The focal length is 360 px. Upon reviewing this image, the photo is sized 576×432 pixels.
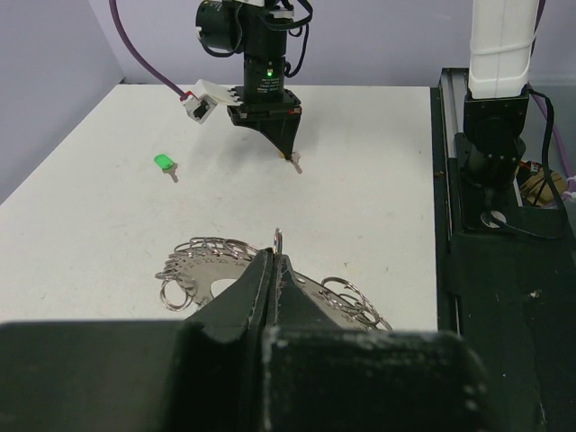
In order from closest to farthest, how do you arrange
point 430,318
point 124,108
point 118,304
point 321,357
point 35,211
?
1. point 321,357
2. point 430,318
3. point 118,304
4. point 35,211
5. point 124,108

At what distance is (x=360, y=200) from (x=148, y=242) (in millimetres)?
309

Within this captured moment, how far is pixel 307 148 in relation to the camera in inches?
23.48

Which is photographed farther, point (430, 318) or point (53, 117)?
point (53, 117)

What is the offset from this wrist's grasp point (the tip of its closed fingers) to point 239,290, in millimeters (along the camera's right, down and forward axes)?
(-8, 3, -49)

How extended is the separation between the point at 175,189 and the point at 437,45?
548 mm

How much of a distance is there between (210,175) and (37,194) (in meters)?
0.31

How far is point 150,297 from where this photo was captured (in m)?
0.45

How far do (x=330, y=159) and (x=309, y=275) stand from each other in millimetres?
217

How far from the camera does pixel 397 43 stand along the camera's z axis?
67.3 cm

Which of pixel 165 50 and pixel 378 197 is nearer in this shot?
pixel 378 197

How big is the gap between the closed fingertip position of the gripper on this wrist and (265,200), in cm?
38.5

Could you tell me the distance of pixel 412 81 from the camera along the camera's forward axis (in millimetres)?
721

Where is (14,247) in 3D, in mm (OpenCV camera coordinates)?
(-411, 42, 530)

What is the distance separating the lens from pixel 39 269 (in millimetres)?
498

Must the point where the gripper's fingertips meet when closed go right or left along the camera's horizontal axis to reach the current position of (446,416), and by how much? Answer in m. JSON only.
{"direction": "right", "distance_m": 0.018}

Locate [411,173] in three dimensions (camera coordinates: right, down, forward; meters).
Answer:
(0.188, -0.070, 0.529)

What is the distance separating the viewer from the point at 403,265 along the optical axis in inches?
17.00

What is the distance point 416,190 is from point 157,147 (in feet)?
1.50

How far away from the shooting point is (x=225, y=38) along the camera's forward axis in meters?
0.45

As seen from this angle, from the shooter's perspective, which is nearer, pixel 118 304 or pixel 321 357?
pixel 321 357

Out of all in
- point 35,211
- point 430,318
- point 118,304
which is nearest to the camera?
point 430,318

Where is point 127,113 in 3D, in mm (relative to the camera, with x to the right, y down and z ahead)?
(-336, -225, 744)

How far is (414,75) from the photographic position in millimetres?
710

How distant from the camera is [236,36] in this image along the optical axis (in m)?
0.45

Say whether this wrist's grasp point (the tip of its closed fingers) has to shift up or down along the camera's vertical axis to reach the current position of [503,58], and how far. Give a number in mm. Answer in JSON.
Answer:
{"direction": "up", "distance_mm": 183}

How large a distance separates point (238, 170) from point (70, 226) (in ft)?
0.90
